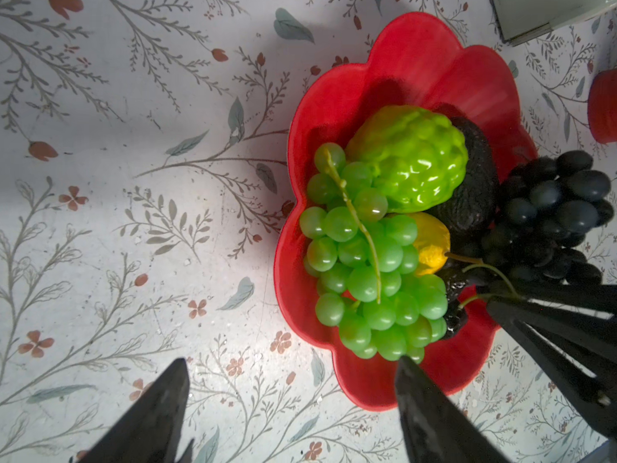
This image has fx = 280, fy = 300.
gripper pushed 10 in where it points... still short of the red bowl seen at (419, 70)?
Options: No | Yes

No

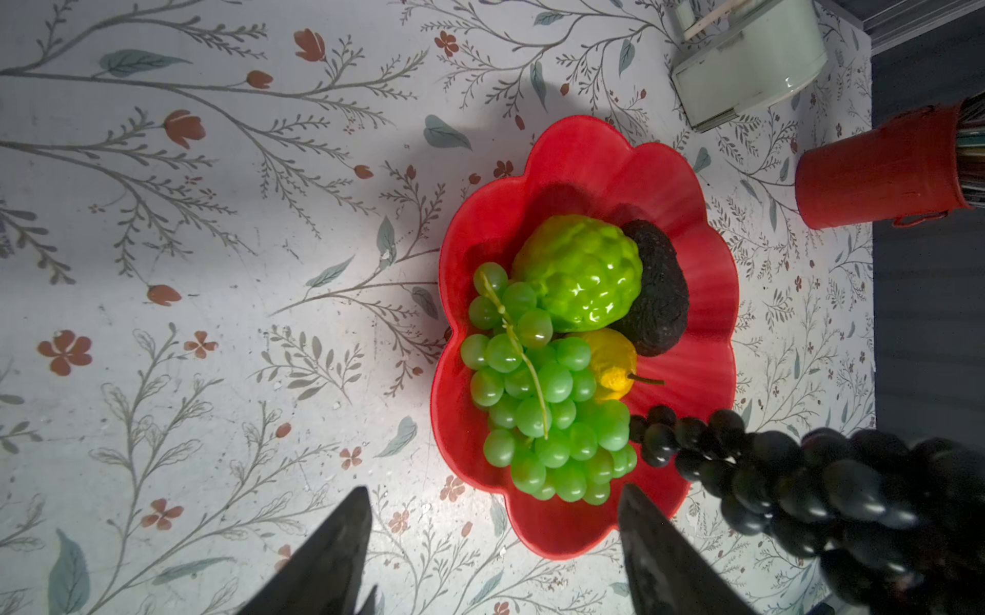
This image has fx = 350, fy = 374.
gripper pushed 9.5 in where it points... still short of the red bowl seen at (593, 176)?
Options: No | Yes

No

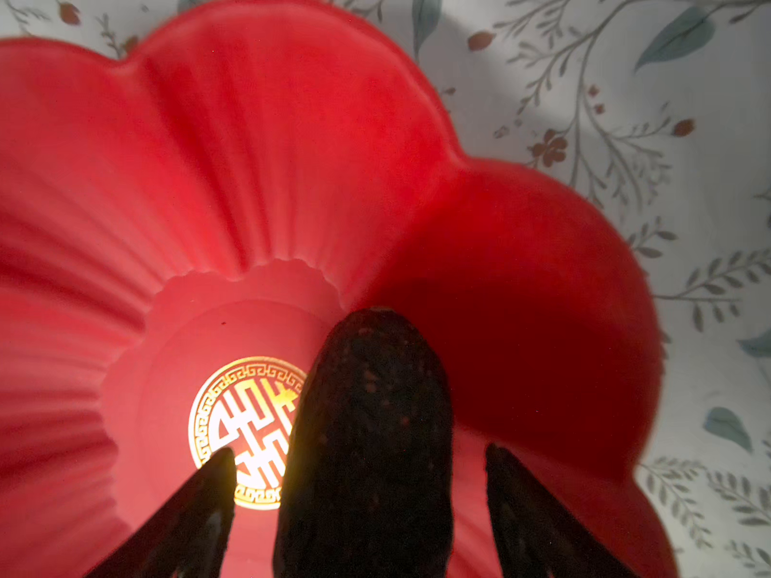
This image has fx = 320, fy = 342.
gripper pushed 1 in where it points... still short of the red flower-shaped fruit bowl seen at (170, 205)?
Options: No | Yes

Yes

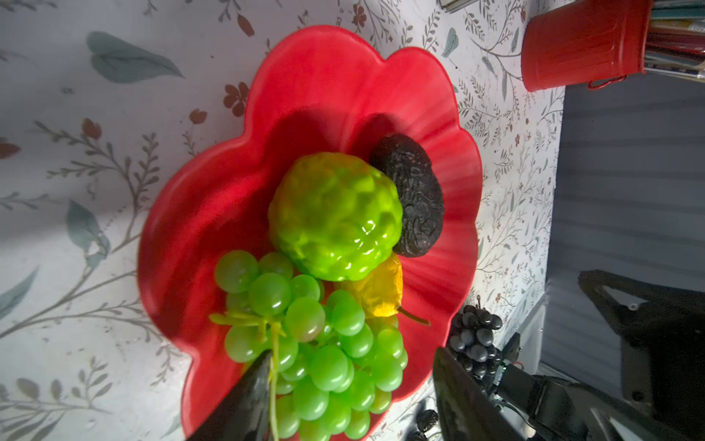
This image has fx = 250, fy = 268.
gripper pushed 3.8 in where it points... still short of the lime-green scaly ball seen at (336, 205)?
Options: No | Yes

No

